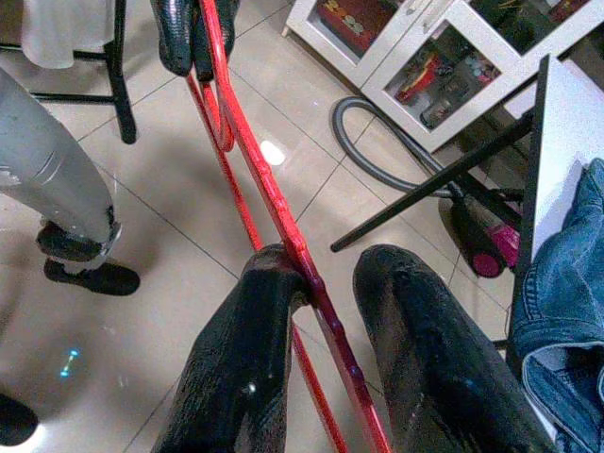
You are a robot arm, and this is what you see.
<question>What's the spatial distance between the point at [595, 129] and the point at [407, 173]? (Unit: inches)</question>
<answer>about 31.2 inches</answer>
<question>Tell me the distance from the viewpoint to the point at [595, 129]. (Unit: inches)</question>
<answer>about 22.0 inches</answer>
<question>Now find how far the point at [449, 300] is from the point at [47, 404]. (Unit: inches)</question>
<answer>about 32.8 inches</answer>
<question>Checking: how far is the point at [392, 255] from my camera right now? (Unit: inches)</question>
<answer>about 3.4 inches</answer>
